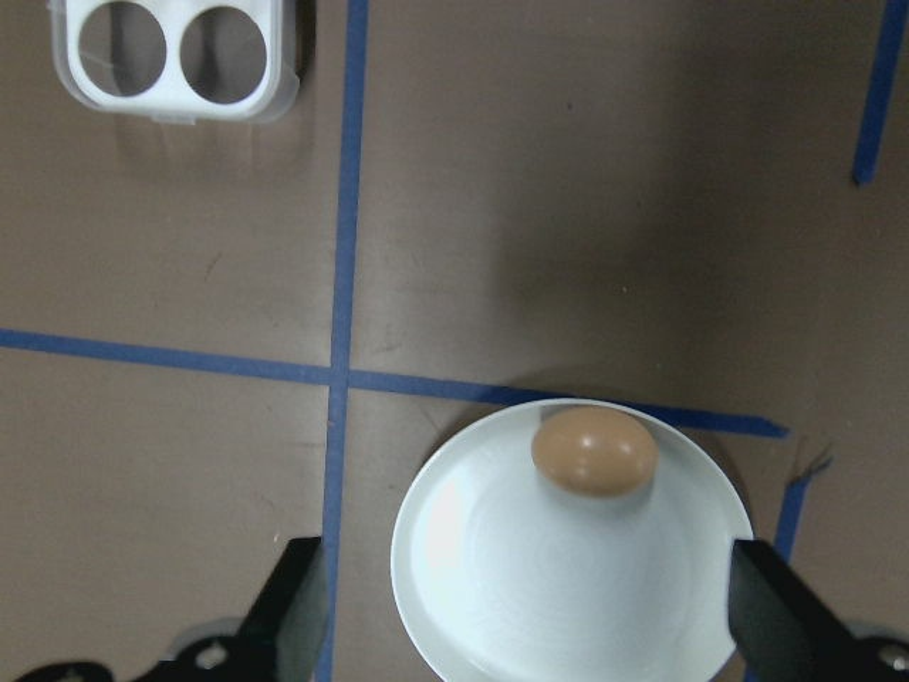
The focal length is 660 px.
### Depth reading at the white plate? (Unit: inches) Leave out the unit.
14.0

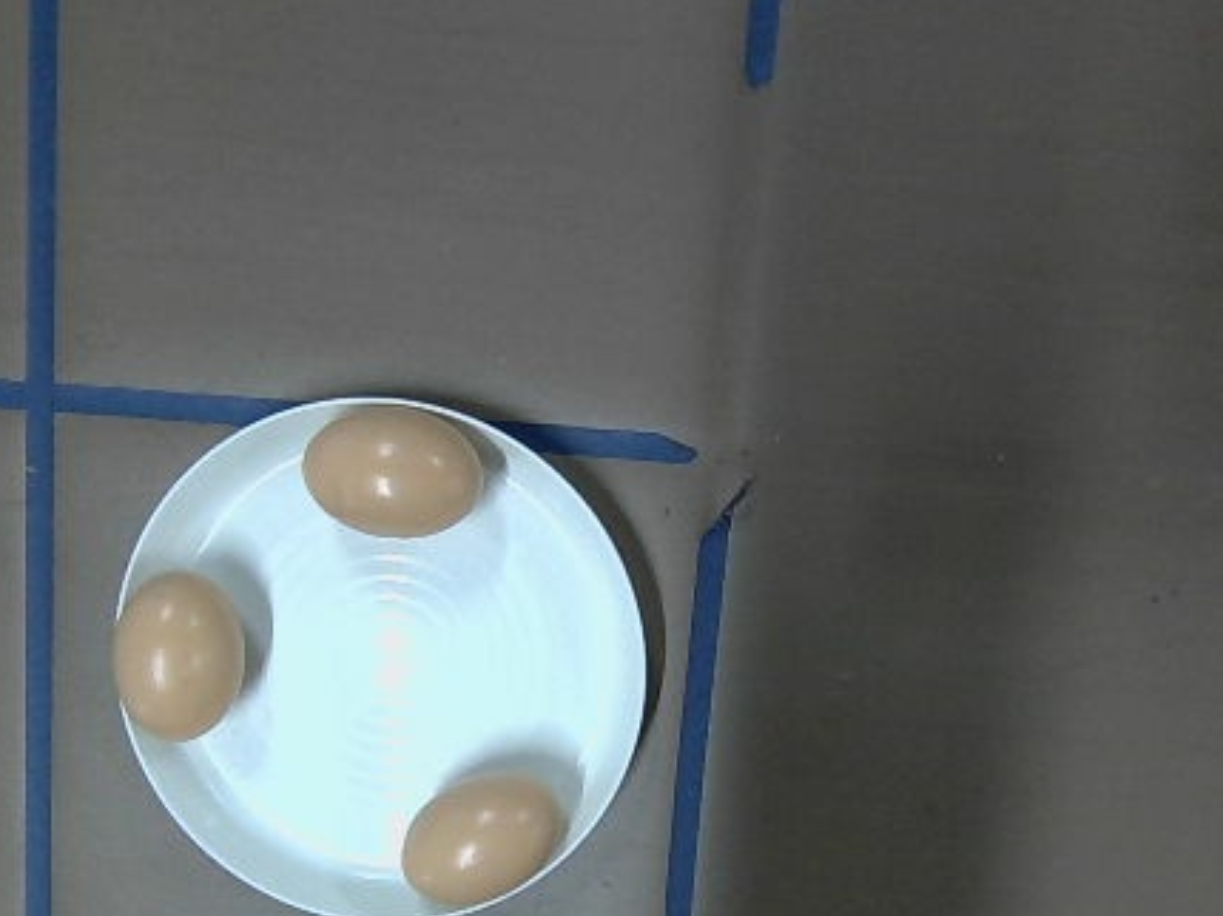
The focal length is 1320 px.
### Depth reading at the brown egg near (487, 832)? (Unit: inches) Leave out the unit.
17.2

